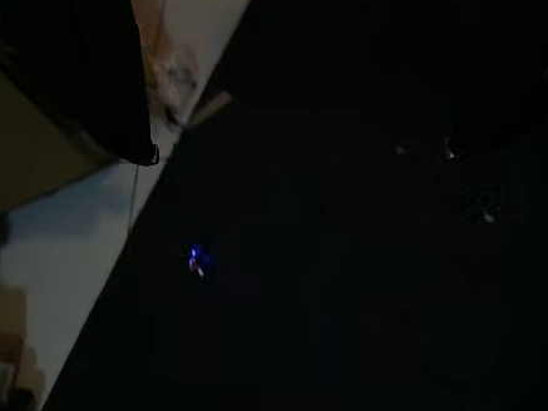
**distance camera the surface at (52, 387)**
670 millimeters.

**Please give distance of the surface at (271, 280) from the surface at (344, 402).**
175 millimeters.

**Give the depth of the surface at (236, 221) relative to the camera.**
696 millimeters.

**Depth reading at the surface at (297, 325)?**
615 millimeters.

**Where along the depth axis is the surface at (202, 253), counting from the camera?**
690 millimeters.

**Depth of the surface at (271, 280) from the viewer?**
647 millimeters.

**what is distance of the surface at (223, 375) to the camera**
611 millimeters.

